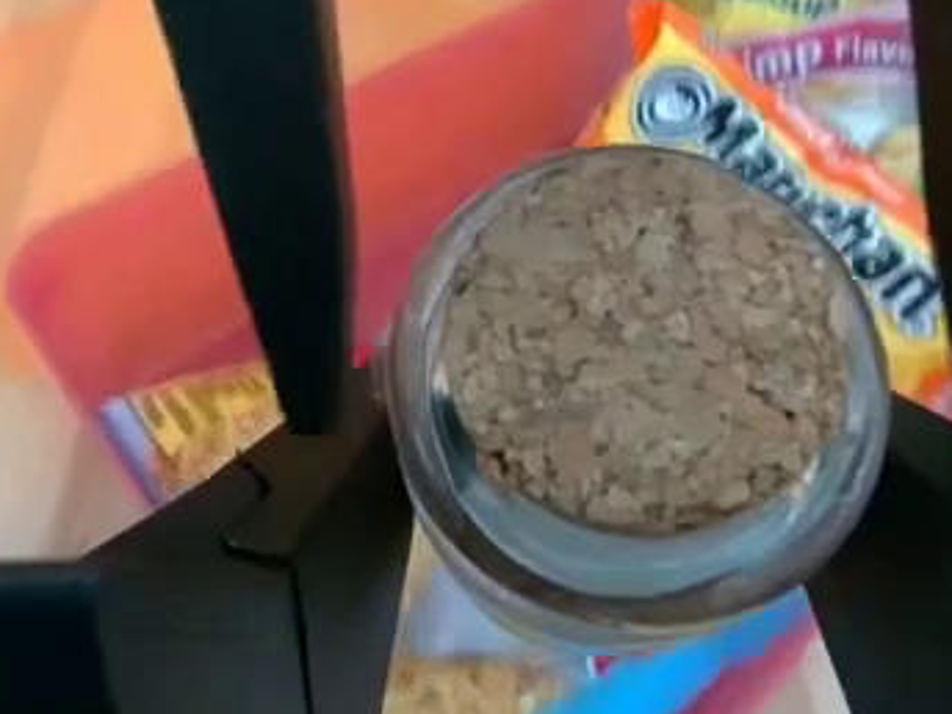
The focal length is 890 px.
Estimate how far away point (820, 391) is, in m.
0.06
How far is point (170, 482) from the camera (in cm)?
18.3
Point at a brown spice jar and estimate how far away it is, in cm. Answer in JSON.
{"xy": [643, 344], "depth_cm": 6.3}
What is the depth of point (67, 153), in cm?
32.3
